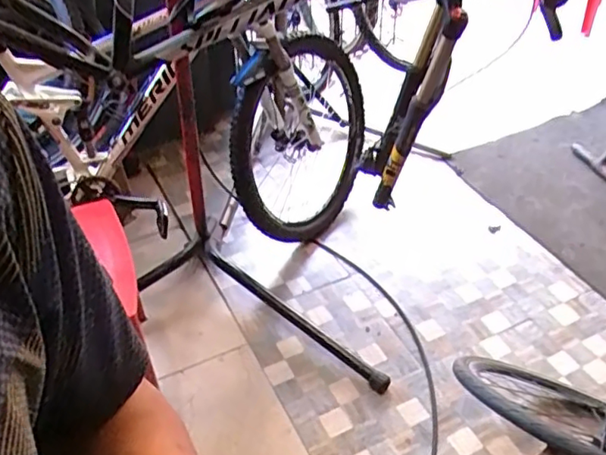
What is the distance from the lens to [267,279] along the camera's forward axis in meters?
1.918

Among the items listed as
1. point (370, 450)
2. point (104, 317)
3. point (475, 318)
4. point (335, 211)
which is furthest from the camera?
point (335, 211)

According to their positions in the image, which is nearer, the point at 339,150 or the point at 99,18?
the point at 99,18

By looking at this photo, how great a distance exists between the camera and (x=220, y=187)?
2.078 meters

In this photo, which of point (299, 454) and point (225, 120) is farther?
point (225, 120)

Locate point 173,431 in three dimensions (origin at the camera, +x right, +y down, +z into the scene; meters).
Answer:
(-0.082, 0.129, 0.380)

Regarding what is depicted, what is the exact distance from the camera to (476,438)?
1.503 metres

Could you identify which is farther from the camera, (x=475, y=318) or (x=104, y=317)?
(x=475, y=318)

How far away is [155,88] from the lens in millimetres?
1577

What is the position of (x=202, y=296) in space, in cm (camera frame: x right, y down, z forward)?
(-30.8, 21.3, 184.5)

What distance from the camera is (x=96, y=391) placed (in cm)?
35.2

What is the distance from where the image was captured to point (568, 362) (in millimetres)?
1655

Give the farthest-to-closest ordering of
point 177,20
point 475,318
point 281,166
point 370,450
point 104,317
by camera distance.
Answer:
point 281,166 → point 475,318 → point 370,450 → point 177,20 → point 104,317

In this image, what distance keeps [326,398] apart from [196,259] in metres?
0.640

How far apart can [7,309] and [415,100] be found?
3.495 feet

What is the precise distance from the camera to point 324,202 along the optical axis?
2013 mm

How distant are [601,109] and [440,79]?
1516 mm

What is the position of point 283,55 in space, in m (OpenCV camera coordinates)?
(-0.052, -0.463, 1.620)

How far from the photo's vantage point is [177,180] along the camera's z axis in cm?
226.3

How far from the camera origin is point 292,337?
5.658ft

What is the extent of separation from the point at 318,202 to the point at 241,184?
13.79 inches

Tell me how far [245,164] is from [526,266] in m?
0.970

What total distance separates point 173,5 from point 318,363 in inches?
38.77
